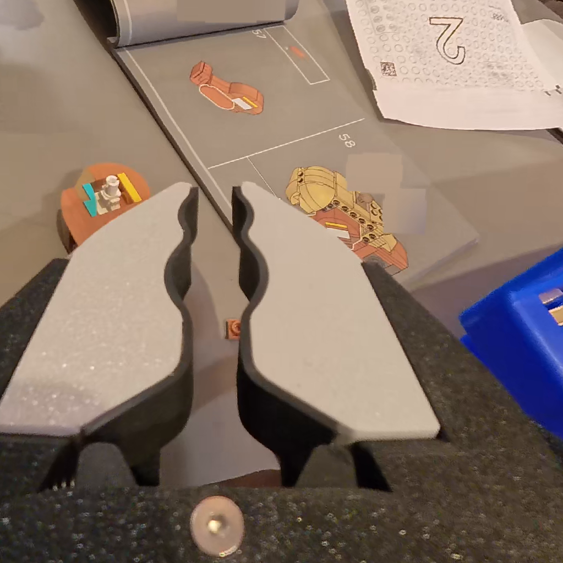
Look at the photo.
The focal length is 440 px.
Operator: Estimate the true distance between the spot at x=198, y=65 and the model located at x=102, y=201. (Unit: inches) Return JSON.
Robot: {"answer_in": 4.7}
Operator: depth from camera for the model located at x=102, y=201
(Unit: inches) Return JSON.
Robot: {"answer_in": 6.6}
Operator: What is the Euclidean distance between the spot at x=29, y=538 and the spot at x=533, y=64 (inches)? Return JSON.
Robot: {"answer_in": 17.3}
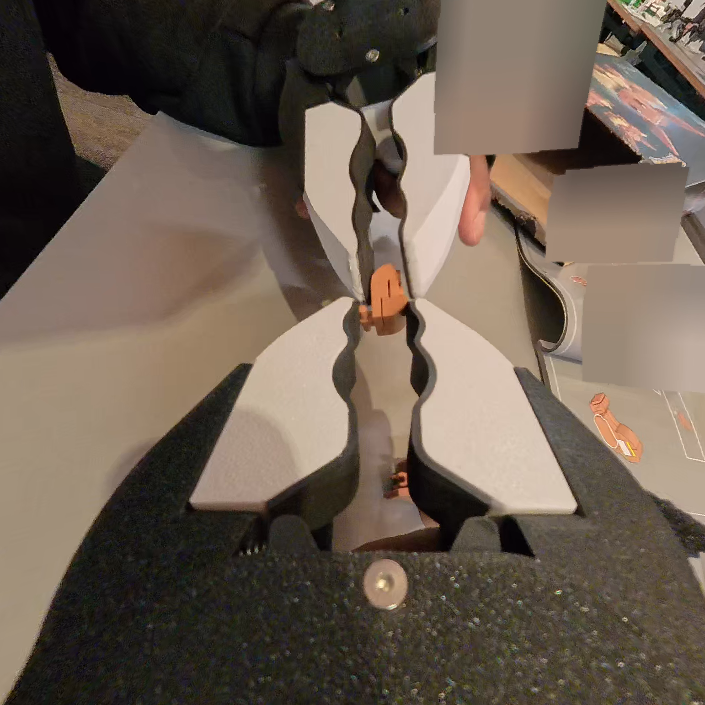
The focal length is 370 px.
Operator: Estimate the true distance between the spot at x=313, y=40 and the set box located at x=657, y=119. (Unit: inches) Return JSON.
Robot: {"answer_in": 16.6}
Operator: depth from camera for the set box located at x=657, y=119
(Unit: inches) Return JSON.
Robot: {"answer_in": 14.2}
Operator: What is the Euclidean distance between the spot at x=634, y=21 and the spot at x=166, y=470 (inches)? Return JSON.
Robot: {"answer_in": 140.8}
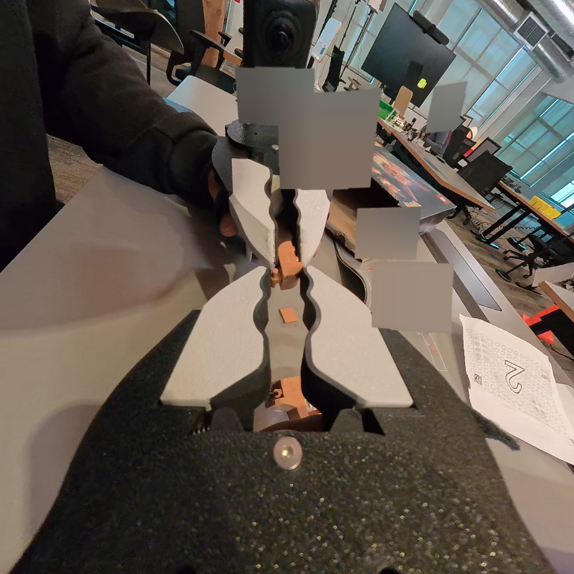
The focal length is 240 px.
Operator: Estimate the true distance between the spot at x=314, y=341 and the flat brown tile located at x=288, y=315. (Unit: inches) Return JSON.
Robot: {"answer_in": 6.4}
Operator: depth from camera for the spot at x=314, y=341
(Unit: inches) Return JSON.
Robot: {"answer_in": 3.2}
Operator: What is the Euclidean distance between the spot at x=416, y=532 and the spot at x=531, y=35 (inches)? Return JSON.
Robot: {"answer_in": 307.5}
